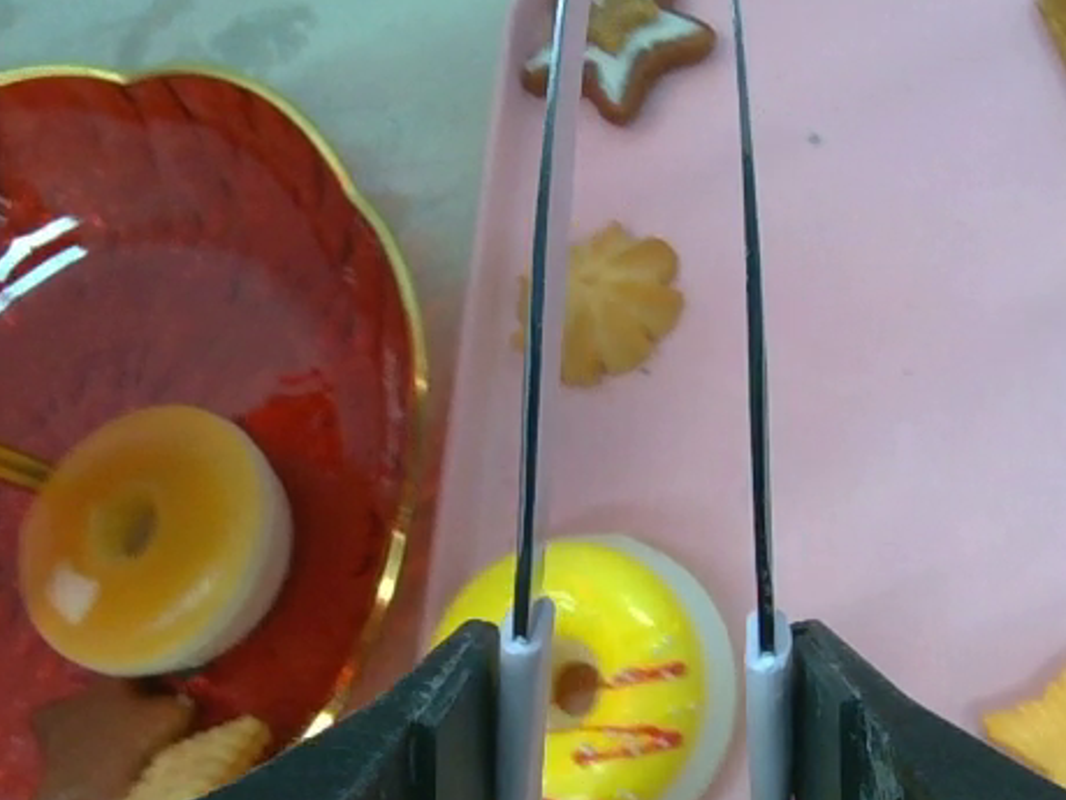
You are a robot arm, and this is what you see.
The yellow doughnut located at column 161, row 525 less wide than 28 millimeters?
no

